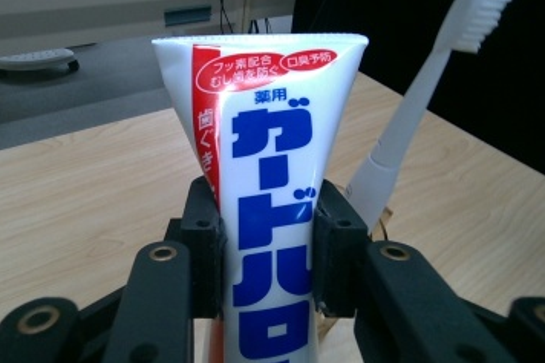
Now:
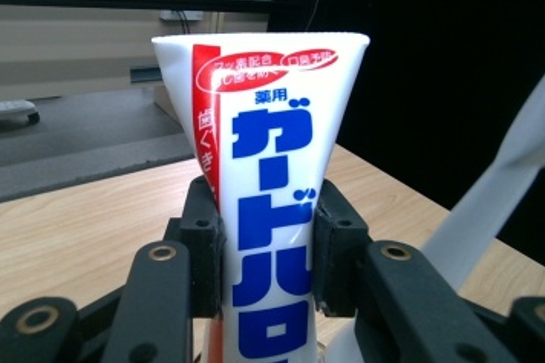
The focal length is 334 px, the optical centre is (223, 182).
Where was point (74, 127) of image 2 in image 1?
[111, 74]
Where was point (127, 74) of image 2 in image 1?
[161, 17]
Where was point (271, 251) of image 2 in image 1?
moved
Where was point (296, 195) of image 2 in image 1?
moved
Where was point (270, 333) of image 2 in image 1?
moved
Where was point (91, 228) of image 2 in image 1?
[165, 144]
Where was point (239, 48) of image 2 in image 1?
moved
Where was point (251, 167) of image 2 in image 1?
moved
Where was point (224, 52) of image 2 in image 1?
moved
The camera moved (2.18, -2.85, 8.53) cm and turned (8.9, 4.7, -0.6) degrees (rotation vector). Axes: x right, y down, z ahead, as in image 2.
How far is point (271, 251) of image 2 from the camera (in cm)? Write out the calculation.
Same point in image 1: it moved, so can't triangulate
Depth by eye ≈ 8.5 cm
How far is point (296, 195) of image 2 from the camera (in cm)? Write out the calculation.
Same point in image 1: it moved, so can't triangulate
Depth by eye ≈ 8.3 cm
